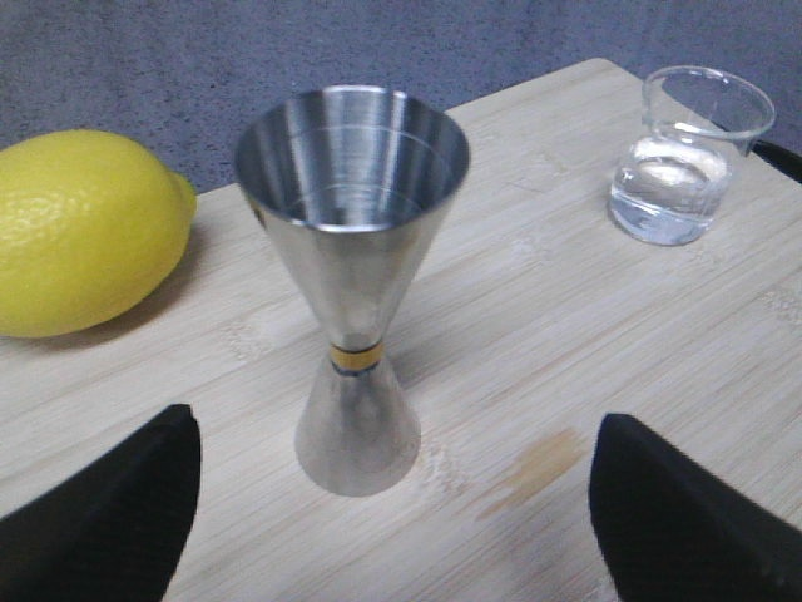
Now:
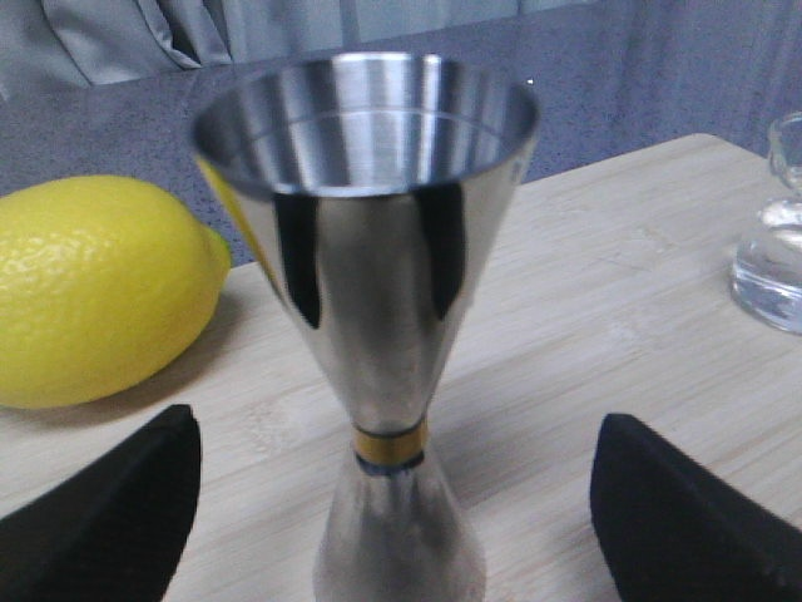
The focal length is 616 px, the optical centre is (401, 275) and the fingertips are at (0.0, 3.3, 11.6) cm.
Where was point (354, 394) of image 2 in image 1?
[334, 328]
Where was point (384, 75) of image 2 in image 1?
[362, 102]
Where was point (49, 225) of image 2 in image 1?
[49, 185]
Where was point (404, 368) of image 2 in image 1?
[370, 312]
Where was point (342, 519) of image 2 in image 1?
[320, 406]
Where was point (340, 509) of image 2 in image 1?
[318, 399]
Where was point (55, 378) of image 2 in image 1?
[64, 312]
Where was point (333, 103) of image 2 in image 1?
[324, 120]
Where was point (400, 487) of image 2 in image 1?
[363, 383]
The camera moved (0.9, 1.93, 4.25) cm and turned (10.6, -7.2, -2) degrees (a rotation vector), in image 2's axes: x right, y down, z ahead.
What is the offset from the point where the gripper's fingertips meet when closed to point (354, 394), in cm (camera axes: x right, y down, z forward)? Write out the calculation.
In image 1: (334, 328)
Lens distortion: small
Without the rotation = (334, 328) rotated by (-10.6, 7.2, 2) degrees = (407, 444)
Shift in x = 407 − 354 = 53 px
Pixels from centre = 407 − 401 = 6 px
Depth = (focal length × move right − pixels from centre × move ahead) / shift = (616 × 0.9 − 6 × 4.25) / 53 = (554.4 − 25.5) / 53 = 528.9 / 53 = 10.0 cm
Right of the camera = (x − centre x) × depth / focal length = (354 − 401) × 10.0 / 616 = -0.8 cm
Down from the camera = (y − centre y) × depth / focal length = (394 − 275) × 10.0 / 616 = 1.9 cm
From the fingertips = (right, down, depth) − fingertips = (-0.8, 1.9, 10.0) − (0.0, 3.3, 11.6) = (-0.8, -1.4, -1.6) cm
Between the fingers? no
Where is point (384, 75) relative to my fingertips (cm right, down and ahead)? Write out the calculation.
In image 1: (362, 102)
Lens distortion: small
Without the rotation = (362, 102) rotated by (-10.6, 7.2, 2) degrees = (444, 220)
Shift in y = 220 − 75 = 145 px
Pixels from centre = 220 − 275 = -55 px
Depth = (focal length × move down − pixels from centre × move ahead) / shift = (616 × 1.93 − (-55) × 4.25) / 145 = (1188.88 − (-233.75)) / 145 = 1422.63 / 145 = 9.8 cm
Right of the camera = (x − centre x) × depth / focal length = (384 − 401) × 9.8 / 616 = -0.3 cm
Down from the camera = (y − centre y) × depth / focal length = (75 − 275) × 9.8 / 616 = -3.2 cm
From the fingertips = (right, down, depth) − fingertips = (-0.3, -3.2, 9.8) − (0.0, 3.3, 11.6) = (-0.3, -6.5, -1.8) cm
Between the fingers? no
